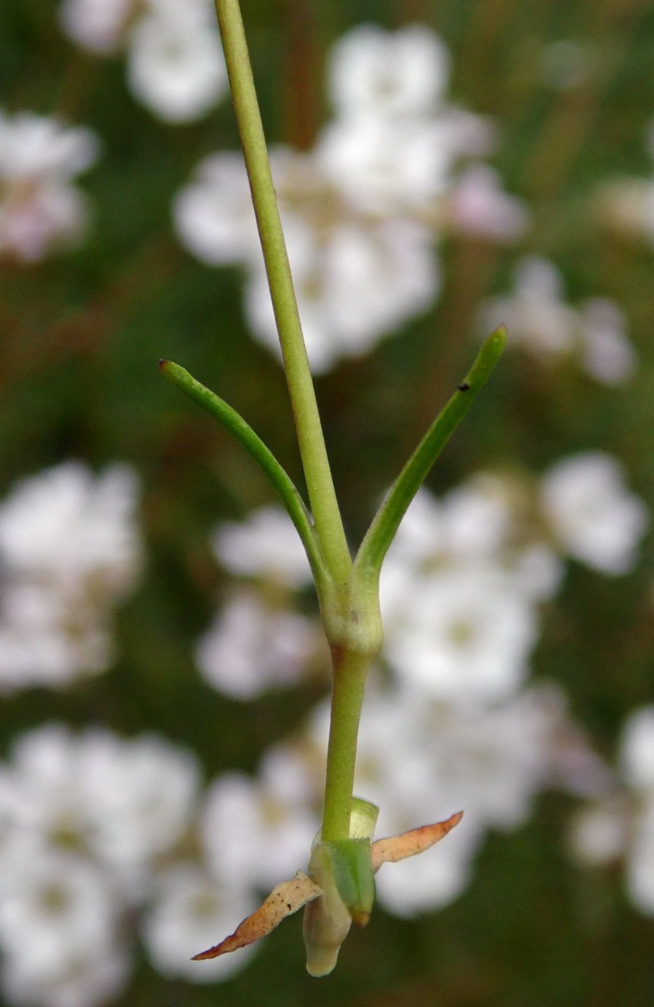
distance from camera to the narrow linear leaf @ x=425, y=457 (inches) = 3.8
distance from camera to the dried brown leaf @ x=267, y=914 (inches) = 3.8
